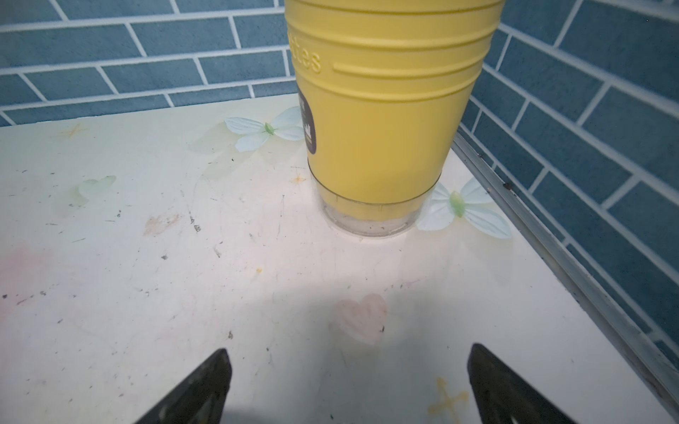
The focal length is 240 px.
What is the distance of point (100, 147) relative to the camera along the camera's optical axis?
286 millimetres

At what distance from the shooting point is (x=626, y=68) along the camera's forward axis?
0.184 meters

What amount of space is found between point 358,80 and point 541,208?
0.278 metres

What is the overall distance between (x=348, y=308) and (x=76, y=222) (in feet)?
0.841

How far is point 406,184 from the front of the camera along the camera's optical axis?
160 mm

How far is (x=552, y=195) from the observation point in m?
0.258

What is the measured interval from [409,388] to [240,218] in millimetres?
180

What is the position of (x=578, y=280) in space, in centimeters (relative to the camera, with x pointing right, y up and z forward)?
(21.4, -5.2, 21.5)

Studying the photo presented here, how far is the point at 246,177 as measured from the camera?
0.252 metres

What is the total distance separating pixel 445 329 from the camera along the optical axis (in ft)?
0.528

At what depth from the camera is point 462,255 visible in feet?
0.642

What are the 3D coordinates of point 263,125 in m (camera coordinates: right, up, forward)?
(-0.103, 0.114, 0.315)

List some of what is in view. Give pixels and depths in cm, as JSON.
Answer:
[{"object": "yellow pen bucket", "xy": [382, 110], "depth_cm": 11.9}]

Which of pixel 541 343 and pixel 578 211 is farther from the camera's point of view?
pixel 578 211

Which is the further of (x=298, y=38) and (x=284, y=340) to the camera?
(x=284, y=340)

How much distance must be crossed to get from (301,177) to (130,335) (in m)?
0.177

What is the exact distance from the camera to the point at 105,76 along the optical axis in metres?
0.334

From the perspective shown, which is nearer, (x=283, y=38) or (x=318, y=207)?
(x=318, y=207)
